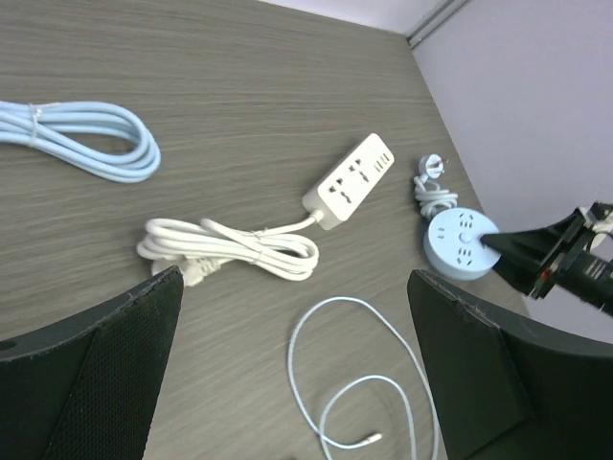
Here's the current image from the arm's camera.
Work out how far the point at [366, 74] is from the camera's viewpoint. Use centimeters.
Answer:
About 60.2 cm from the camera.
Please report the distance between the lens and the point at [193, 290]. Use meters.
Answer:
The depth is 0.323 m.
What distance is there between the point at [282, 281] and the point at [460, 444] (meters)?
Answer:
roughly 0.283 m
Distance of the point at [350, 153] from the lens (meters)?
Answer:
0.469 m.
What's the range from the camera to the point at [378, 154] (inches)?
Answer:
About 19.4 in.
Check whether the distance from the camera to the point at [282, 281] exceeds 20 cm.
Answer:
yes
